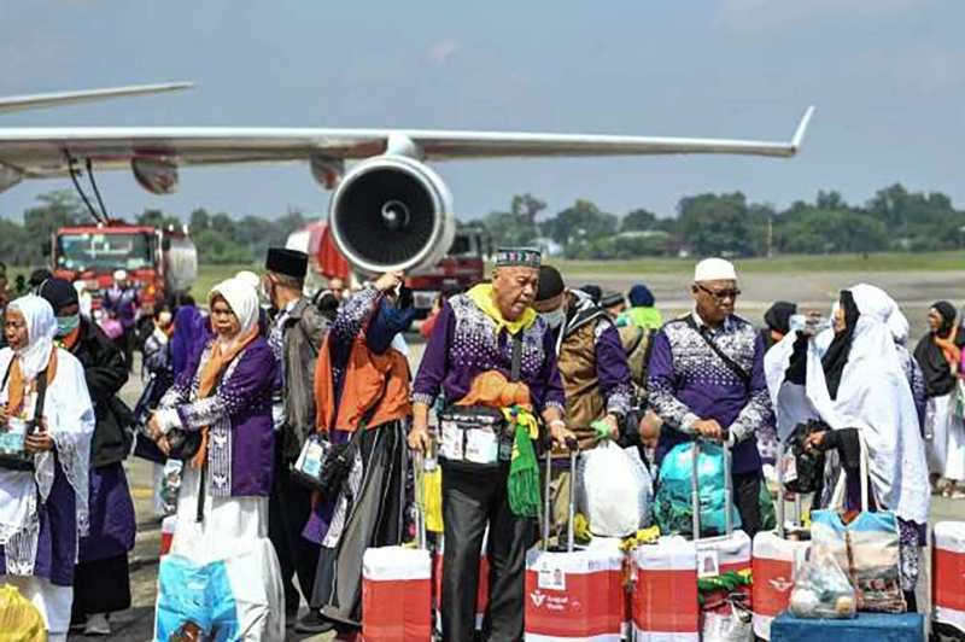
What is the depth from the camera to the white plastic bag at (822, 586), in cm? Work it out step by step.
Edge pixels: (813, 545), (813, 618)
True span parallel to the image plane ≈ 26.9 cm
Apparent span = 618 - 545 = 73 px
Focal length ≈ 2820 px
Distance = focal length · true span / apparent span = 2820 · 26.9 / 73 = 1039.2 cm
